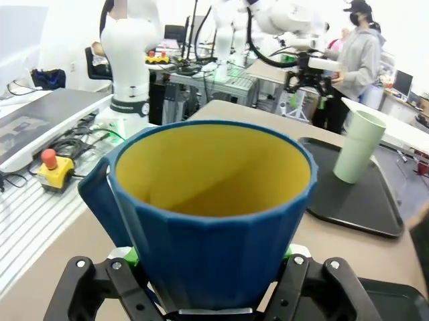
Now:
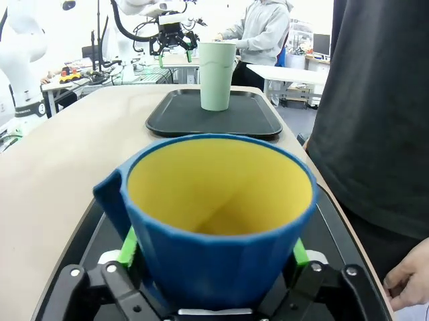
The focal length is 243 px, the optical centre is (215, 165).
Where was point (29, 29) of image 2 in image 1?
[145, 14]
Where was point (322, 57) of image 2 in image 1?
[399, 96]
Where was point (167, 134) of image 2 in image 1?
[320, 215]
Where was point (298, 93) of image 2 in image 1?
hidden
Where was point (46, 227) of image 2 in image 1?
out of view
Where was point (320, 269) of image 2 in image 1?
on the gripper
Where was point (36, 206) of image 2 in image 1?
hidden
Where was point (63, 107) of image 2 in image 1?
hidden
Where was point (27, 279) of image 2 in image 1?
out of view
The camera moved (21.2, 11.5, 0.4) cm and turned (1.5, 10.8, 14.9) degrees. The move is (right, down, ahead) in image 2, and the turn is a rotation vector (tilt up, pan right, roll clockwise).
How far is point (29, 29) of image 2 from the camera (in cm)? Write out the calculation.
Match in image 1: (145, 14)
Lens distortion: too large to triangulate
Depth ≈ 52.9 cm
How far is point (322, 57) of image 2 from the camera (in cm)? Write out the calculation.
Match in image 1: (399, 96)
Lens distortion: too large to triangulate
Depth ≈ 345.8 cm
